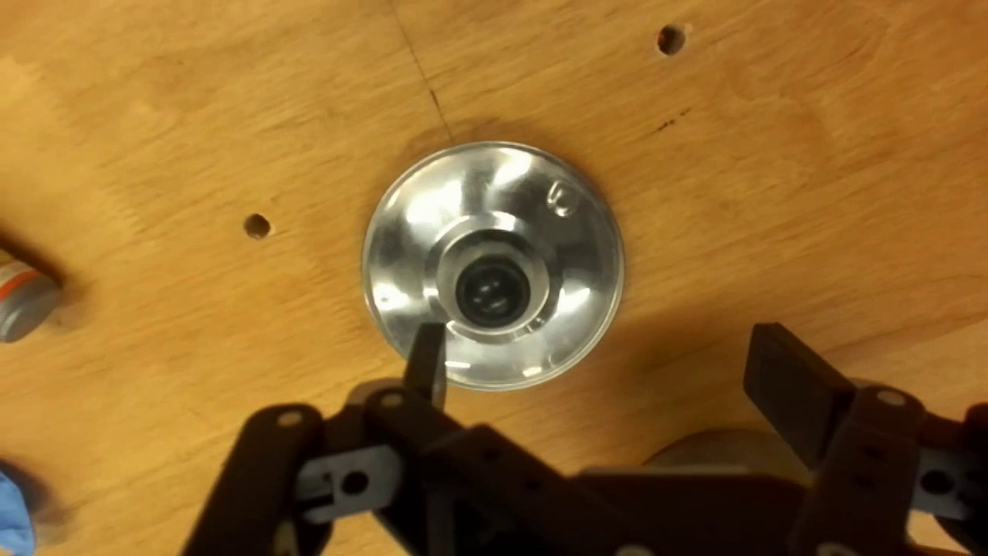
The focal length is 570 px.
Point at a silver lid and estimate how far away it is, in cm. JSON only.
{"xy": [495, 255], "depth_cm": 18.9}
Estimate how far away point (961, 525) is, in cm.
11.2
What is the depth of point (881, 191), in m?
0.203
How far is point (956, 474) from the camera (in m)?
0.112
